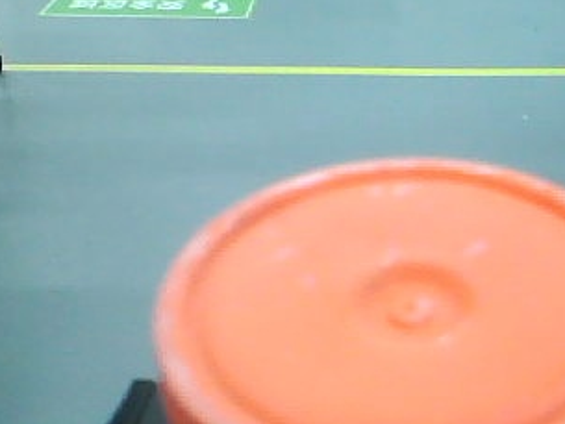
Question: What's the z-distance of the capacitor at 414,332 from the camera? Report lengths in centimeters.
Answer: Roughly 7.7 centimeters from the viewpoint.

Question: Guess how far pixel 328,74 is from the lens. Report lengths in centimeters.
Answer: 290.5 centimeters or so.

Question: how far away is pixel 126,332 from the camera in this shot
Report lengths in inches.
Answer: Somewhere near 72.7 inches.

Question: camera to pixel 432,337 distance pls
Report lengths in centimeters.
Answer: Roughly 7.6 centimeters from the viewpoint.

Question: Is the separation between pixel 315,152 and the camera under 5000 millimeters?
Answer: yes

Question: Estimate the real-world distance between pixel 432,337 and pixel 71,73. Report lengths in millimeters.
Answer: Around 3060 millimeters.

